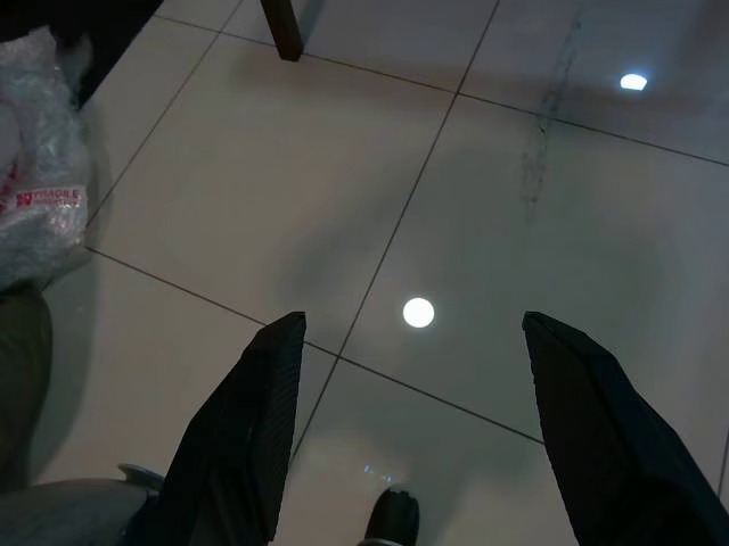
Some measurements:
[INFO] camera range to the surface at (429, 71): 91.6 cm
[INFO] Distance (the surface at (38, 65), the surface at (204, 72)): 35.6 cm
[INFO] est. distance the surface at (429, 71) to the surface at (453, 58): 5.6 cm
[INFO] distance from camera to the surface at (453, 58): 92.1 cm
